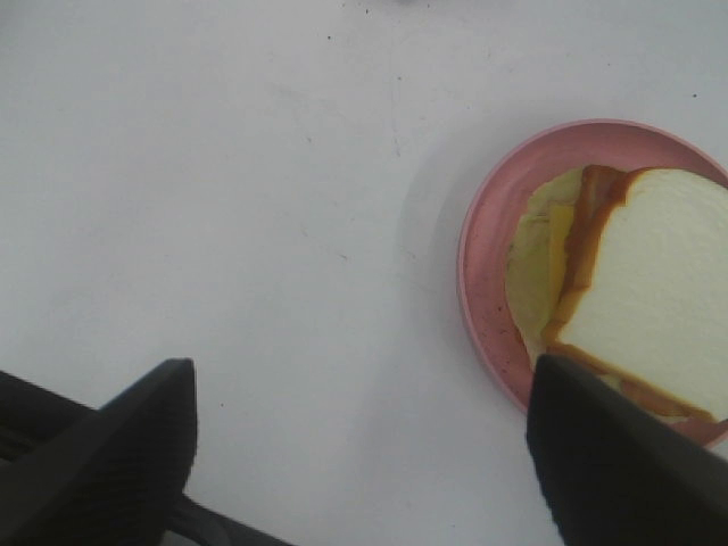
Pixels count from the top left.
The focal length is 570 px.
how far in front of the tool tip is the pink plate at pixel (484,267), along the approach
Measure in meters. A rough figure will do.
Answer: Approximately 0.23 m.
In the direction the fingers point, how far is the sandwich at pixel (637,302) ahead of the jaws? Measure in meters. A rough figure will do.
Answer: Approximately 0.19 m.
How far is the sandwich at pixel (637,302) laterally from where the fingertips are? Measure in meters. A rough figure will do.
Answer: 0.16 m to the right.
